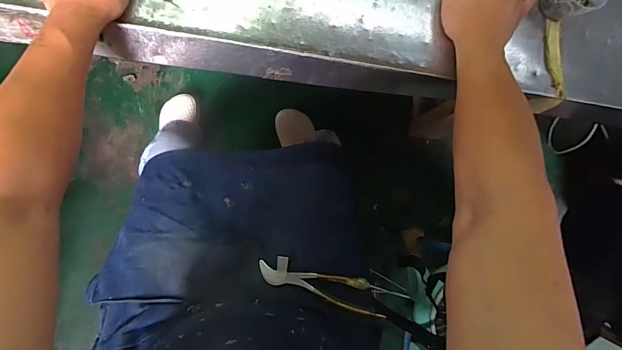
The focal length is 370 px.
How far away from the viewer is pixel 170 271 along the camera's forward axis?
52.8 centimetres

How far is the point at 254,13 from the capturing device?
0.462 m

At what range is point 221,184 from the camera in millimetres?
621

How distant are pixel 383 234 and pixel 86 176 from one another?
101.0 centimetres

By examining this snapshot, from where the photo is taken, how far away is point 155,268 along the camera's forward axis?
526mm

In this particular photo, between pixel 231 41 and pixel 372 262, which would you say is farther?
pixel 372 262

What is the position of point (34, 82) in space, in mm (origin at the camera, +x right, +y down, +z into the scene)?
(-255, -85, 319)

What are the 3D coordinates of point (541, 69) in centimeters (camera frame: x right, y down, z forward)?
(30.4, -14.1, 52.6)

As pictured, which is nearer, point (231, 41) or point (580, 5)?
point (231, 41)

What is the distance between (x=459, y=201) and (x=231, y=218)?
1.167 feet

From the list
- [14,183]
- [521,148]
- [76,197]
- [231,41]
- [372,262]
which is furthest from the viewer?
[372,262]

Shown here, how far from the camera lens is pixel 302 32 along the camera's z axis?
47.3 centimetres

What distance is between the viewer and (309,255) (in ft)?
2.060

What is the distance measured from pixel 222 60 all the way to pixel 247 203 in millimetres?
253

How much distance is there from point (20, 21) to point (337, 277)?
21.17 inches

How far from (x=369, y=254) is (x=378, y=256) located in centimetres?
3.5

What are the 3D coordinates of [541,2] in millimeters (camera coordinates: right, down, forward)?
(312, -237, 538)

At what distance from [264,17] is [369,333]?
497mm

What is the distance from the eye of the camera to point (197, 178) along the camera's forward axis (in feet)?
1.968

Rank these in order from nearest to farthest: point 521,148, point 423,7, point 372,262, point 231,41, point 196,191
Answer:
point 521,148 → point 231,41 → point 423,7 → point 196,191 → point 372,262

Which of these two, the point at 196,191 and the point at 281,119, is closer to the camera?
the point at 196,191

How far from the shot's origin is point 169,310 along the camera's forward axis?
521 mm

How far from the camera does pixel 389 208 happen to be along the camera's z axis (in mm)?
1392
